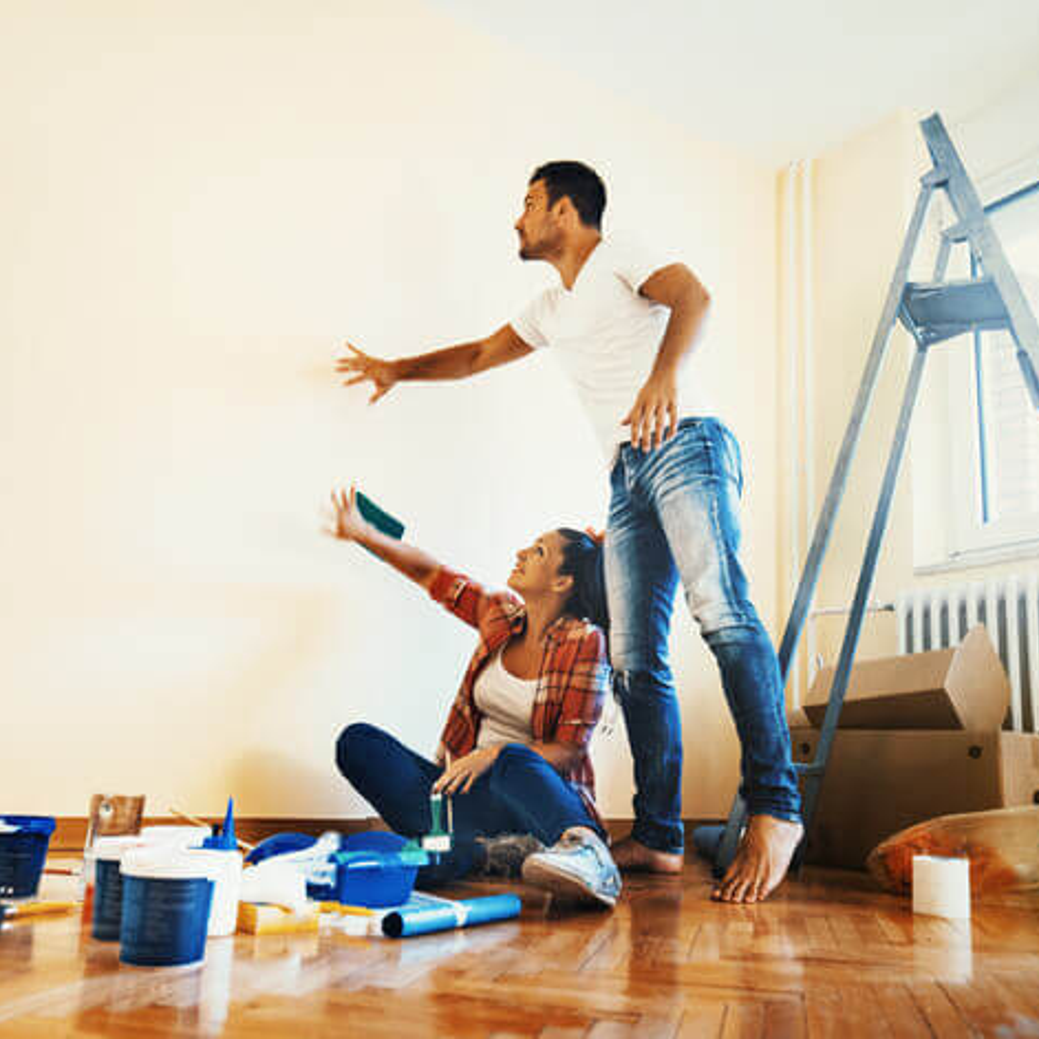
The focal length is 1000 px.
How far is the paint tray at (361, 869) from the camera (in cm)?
139.6
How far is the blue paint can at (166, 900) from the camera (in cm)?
100.4
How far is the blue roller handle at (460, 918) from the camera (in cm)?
129.7
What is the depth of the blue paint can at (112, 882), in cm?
114.3
